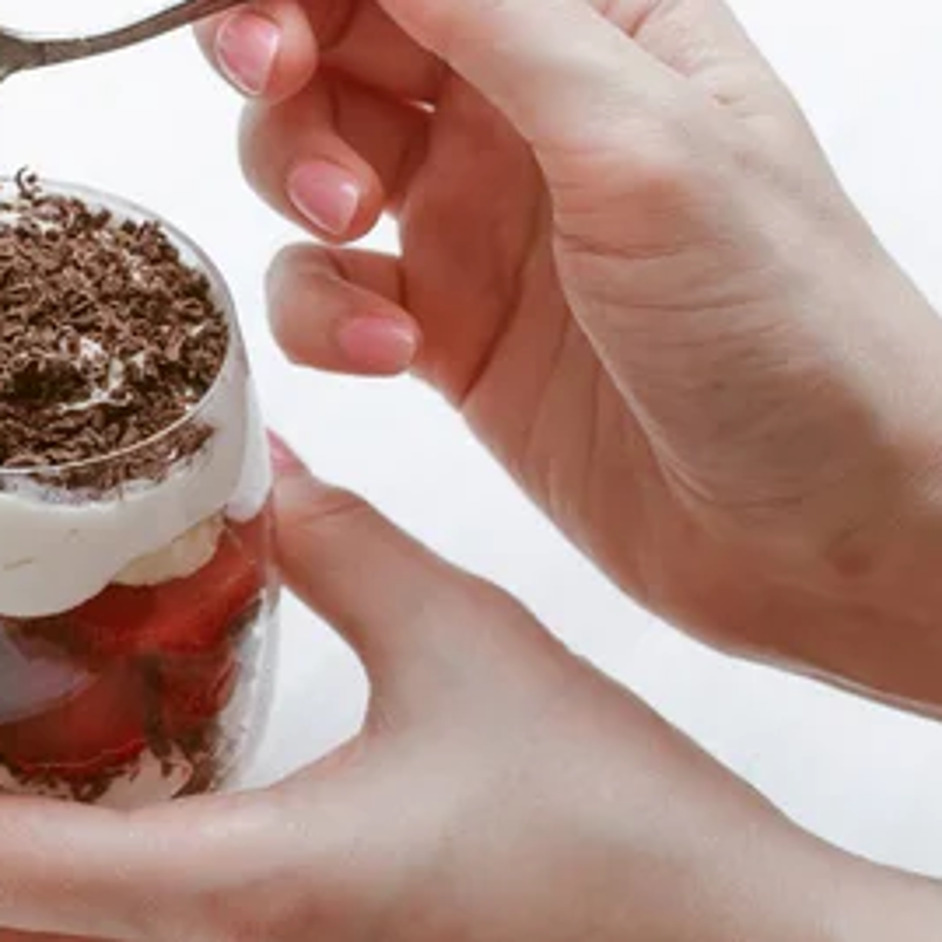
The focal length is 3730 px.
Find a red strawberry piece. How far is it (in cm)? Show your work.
Location: (176, 604)
Edge pixels: (85, 642), (264, 569)
Apparent size = sqrt((264 - 85)^2 + (642 - 569)^2) = 193 px
True size: about 3.1 cm
Depth = focal length * true size / apparent size = 3730 * 3.1 / 193 = 59.9 cm
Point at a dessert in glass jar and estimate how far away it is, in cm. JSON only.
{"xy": [1, 506], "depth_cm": 56.8}
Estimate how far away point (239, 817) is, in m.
0.59
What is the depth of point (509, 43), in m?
0.58
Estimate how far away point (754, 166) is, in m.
0.58
